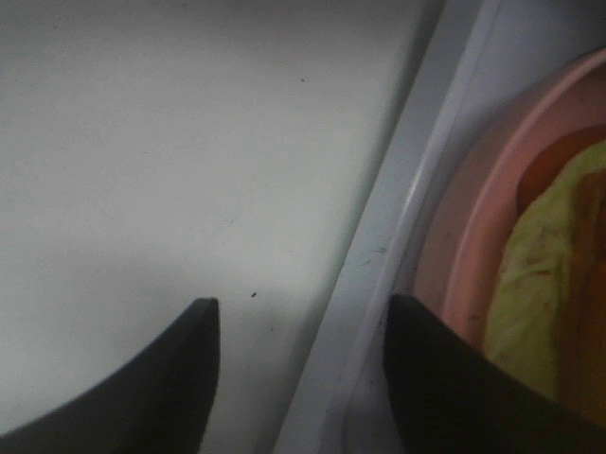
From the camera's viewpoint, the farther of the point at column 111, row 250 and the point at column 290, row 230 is the point at column 290, row 230.
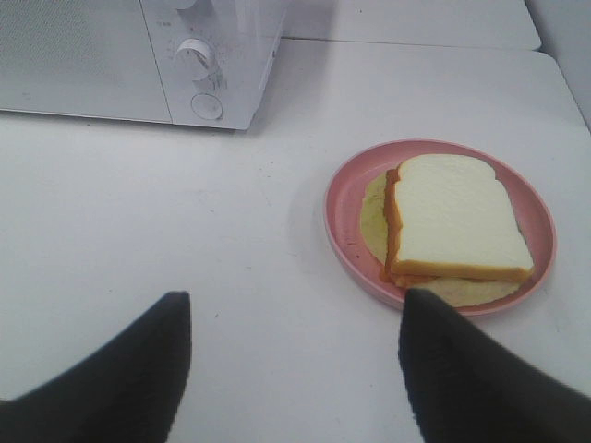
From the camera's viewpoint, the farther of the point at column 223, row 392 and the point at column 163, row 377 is the point at column 223, row 392.
